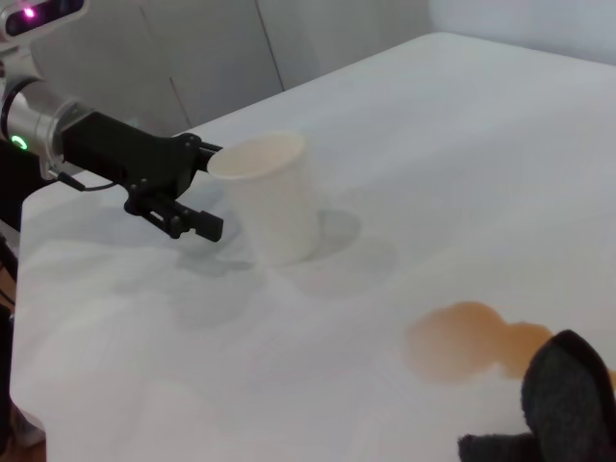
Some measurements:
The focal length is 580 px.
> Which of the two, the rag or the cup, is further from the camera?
cup
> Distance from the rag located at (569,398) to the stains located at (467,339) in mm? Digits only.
99
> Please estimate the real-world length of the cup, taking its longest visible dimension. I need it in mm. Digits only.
101
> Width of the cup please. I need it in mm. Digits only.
62
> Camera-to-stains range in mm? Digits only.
330
